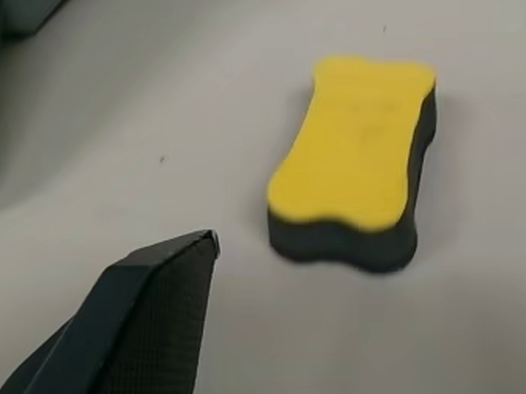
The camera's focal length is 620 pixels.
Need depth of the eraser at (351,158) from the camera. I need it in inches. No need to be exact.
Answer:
6in
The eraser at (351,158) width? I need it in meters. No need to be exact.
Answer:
0.03m
